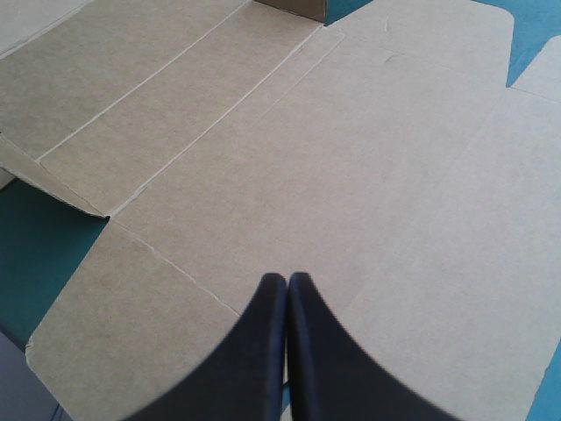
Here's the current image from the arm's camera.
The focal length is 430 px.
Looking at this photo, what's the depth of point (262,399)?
6.4 cm
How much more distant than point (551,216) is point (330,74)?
10.7 cm
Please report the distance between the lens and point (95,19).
49.1 cm
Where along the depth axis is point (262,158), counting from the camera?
34.4 cm
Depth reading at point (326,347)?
8.1 cm
